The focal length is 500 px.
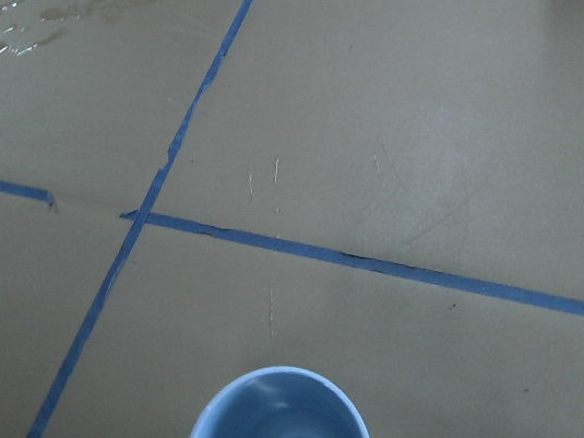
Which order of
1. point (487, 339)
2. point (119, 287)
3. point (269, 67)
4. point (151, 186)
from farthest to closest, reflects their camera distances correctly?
point (269, 67), point (151, 186), point (119, 287), point (487, 339)

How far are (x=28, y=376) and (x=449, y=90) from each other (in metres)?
0.38

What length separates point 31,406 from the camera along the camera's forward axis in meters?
0.33

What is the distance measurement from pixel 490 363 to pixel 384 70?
10.11 inches

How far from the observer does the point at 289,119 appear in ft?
1.40

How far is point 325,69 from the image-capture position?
448mm

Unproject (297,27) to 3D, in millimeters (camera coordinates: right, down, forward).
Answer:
(5, -181, 479)

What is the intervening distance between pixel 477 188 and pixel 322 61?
0.595 feet

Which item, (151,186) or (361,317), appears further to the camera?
(151,186)

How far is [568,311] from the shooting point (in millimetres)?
318

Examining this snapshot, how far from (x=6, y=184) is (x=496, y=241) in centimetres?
39.6

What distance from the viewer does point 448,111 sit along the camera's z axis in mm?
408

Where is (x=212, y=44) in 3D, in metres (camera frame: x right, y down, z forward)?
(-0.076, -0.167, 0.484)

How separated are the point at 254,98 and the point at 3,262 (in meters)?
0.24

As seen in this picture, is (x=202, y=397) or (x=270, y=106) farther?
(x=270, y=106)

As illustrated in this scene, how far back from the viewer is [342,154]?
15.77 inches

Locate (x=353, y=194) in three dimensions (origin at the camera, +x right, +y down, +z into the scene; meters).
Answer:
(0.046, -0.018, 0.381)

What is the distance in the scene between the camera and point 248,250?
0.37 metres

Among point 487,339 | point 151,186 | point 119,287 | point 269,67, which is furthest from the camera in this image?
point 269,67

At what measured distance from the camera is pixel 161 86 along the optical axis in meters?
0.47

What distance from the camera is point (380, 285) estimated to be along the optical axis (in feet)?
1.12

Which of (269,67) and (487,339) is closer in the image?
(487,339)

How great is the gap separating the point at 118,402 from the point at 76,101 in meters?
0.28
